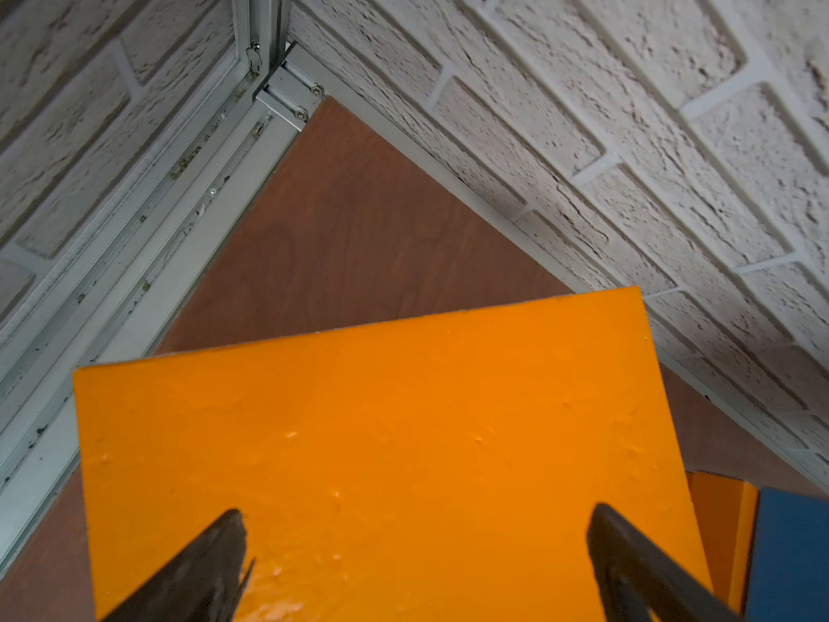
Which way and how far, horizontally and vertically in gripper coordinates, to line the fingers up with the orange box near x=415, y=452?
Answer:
3 mm to the left, 46 mm down
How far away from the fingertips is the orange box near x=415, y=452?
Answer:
81 mm
